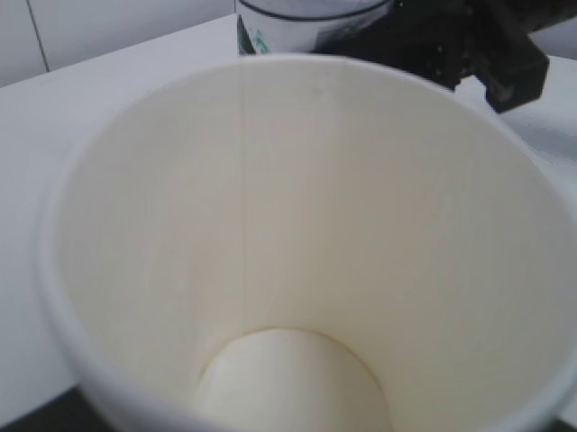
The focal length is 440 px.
**Question:** Does point [575, 148] fall at a range of less than 19 cm from the camera? (yes/no)
**Answer:** No

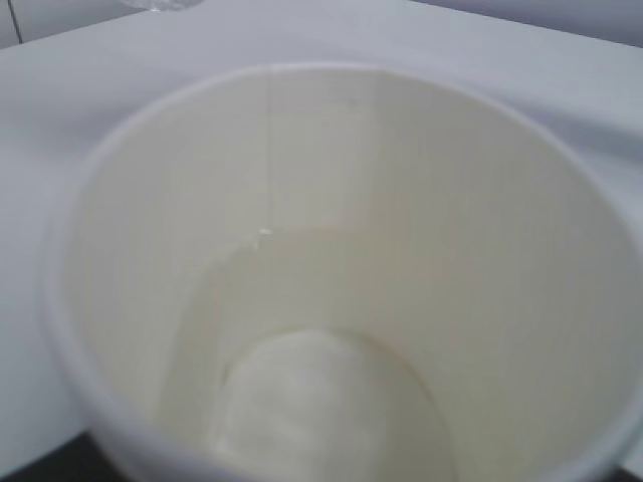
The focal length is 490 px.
**Question:** Does point [242, 333] fall at a range of less than 5 cm from the camera? (yes/no)
**Answer:** No

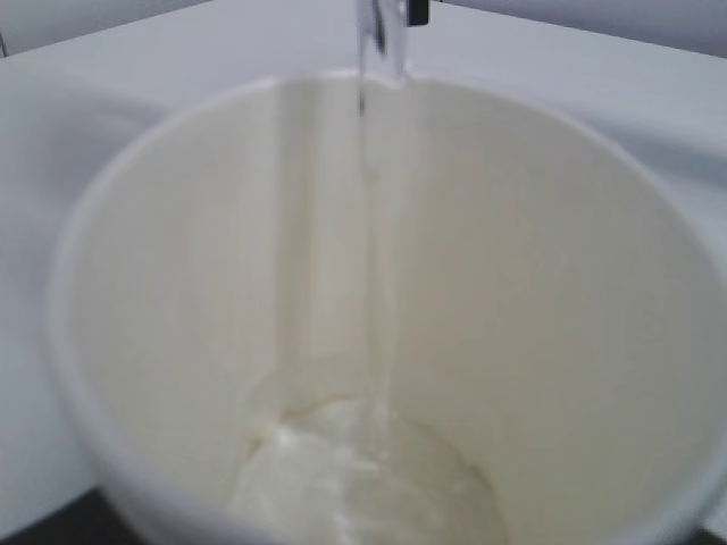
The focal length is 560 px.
**Question:** Does point [32, 78] fall at a range of less than 30 cm from the camera? (yes/no)
**Answer:** No

